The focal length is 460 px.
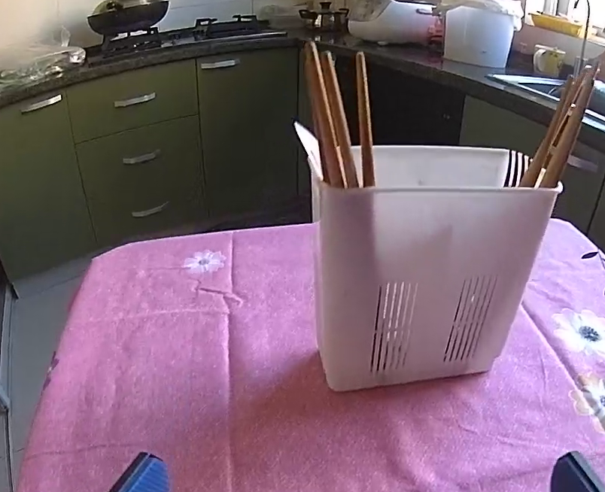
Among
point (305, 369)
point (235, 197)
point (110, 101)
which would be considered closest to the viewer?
point (305, 369)

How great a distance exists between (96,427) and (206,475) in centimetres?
9.4

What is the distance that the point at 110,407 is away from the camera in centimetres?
30.5

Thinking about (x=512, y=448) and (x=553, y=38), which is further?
(x=553, y=38)

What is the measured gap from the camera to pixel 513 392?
0.305 metres

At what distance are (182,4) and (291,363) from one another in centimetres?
202.5

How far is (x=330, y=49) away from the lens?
147.0 centimetres

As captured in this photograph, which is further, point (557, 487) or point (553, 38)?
point (553, 38)

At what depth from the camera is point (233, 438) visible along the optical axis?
0.281m

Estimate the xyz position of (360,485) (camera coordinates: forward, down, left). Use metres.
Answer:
(0.248, 0.142, -0.033)

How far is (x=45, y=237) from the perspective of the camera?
1578 millimetres

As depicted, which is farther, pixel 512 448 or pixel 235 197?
pixel 235 197

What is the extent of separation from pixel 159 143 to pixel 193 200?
0.951 ft

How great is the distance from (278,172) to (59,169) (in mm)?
883

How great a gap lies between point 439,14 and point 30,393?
1.667 metres

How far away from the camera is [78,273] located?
1717 mm

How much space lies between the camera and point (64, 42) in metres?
1.505

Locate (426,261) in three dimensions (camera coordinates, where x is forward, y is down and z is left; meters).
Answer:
(0.255, 0.008, -0.069)

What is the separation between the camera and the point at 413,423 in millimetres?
286

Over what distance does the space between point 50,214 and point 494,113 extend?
4.880 feet

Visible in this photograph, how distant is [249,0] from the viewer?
1.998m

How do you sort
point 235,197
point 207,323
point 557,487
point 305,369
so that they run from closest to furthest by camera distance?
point 557,487
point 305,369
point 207,323
point 235,197

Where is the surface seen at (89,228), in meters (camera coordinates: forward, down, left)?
(1.656, -0.095, 0.818)
